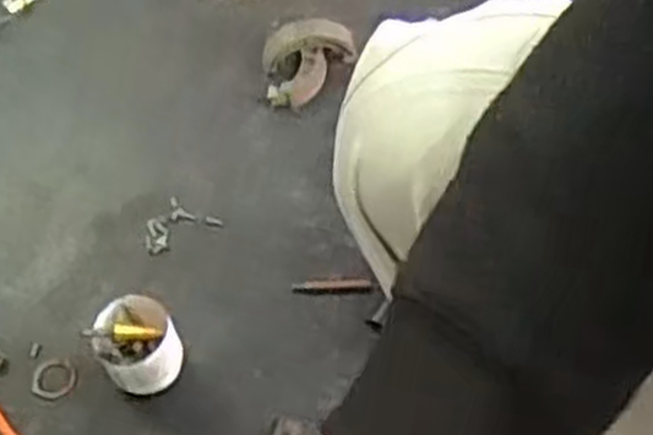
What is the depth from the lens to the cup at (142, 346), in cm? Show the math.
Opposite edges: (137, 294), (137, 397)
True span across the line of sight ≈ 9.0 cm
Apparent span = 397 − 294 = 103 px
Focal length ≈ 950 px
Depth = focal length × true span ÷ apparent span = 950 × 9.0 ÷ 103 = 83.0 cm
